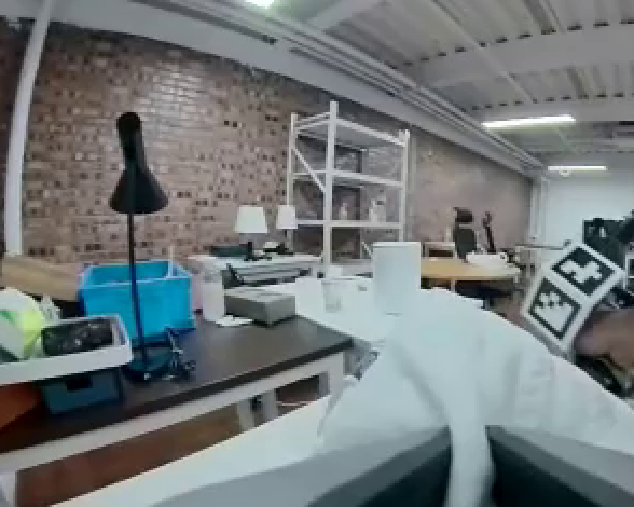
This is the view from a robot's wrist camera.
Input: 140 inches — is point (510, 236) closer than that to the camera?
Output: No.
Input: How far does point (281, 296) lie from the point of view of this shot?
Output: 105.5 centimeters.
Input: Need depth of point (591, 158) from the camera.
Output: 382.8 centimeters.
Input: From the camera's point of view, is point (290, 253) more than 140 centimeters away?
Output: Yes.
